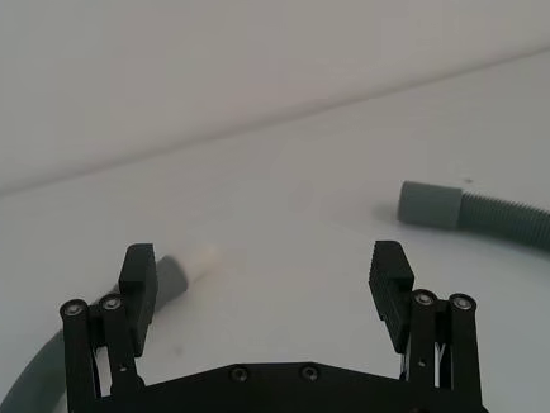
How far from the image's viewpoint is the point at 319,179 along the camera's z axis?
39.0 centimetres

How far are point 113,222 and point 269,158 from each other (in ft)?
0.44

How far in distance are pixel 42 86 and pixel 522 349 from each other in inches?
13.65

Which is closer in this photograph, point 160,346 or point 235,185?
point 160,346

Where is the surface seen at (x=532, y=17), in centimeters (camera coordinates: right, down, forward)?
(26.1, -19.2, 51.5)

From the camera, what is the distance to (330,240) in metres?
0.34

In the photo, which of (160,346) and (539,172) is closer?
(160,346)

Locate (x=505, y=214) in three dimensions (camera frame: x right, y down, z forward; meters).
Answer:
(0.144, 0.005, 0.320)

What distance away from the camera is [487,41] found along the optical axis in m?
0.51

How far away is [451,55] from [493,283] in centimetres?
27.9

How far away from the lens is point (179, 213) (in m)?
0.36

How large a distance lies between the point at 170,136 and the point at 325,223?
0.16 m

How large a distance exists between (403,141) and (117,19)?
24.5cm

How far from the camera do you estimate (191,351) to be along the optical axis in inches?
10.53

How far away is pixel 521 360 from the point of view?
10.12 inches

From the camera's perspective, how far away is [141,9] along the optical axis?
1.144 ft

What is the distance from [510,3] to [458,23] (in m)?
0.06

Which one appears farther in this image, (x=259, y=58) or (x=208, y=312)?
(x=259, y=58)

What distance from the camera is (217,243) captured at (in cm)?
33.3

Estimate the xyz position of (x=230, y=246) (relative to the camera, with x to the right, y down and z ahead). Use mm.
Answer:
(-30, 26, 332)

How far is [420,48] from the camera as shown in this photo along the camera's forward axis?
0.47 meters
